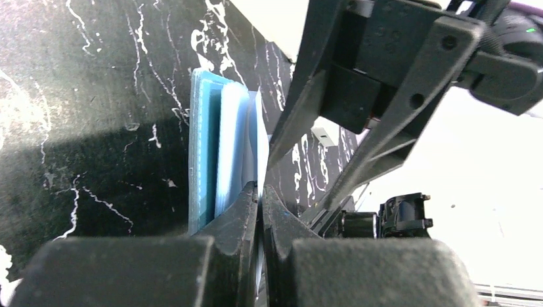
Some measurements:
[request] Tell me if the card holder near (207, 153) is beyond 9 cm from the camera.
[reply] yes
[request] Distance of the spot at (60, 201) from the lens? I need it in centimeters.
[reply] 13.6 cm
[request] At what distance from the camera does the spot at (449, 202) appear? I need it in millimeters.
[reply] 408 mm
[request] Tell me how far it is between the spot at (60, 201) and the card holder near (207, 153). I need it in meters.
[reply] 0.085 m
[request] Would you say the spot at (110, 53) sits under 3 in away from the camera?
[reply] no
